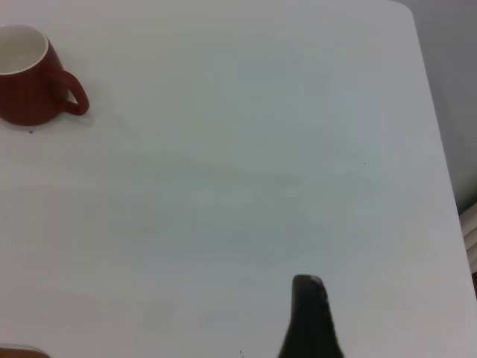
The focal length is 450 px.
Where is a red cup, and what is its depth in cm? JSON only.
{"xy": [30, 89], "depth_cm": 49.3}
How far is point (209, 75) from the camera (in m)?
0.618
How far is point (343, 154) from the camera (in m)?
0.572
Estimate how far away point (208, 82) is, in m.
0.611
